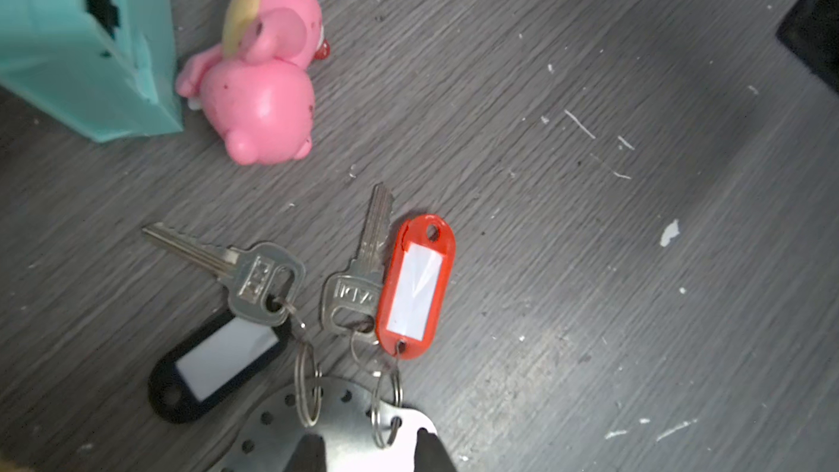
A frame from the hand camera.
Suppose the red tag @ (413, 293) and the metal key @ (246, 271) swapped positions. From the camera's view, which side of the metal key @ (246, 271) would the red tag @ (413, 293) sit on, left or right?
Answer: Left
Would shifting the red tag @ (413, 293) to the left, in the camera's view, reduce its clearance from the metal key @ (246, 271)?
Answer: Yes
